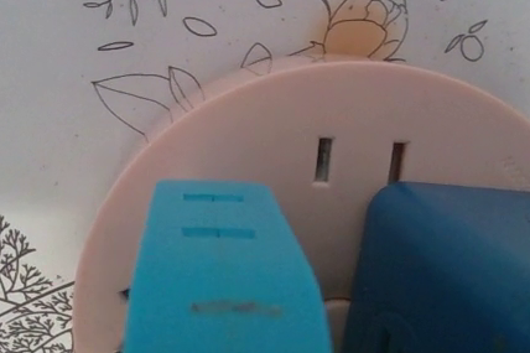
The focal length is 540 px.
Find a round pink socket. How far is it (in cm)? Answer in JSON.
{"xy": [337, 154], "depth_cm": 10.7}
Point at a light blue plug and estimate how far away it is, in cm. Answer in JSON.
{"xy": [224, 347], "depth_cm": 5.2}
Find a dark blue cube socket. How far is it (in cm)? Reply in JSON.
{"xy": [526, 335], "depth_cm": 6.1}
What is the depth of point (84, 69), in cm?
11.9
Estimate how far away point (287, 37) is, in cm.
11.6
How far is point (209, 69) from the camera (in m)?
0.118
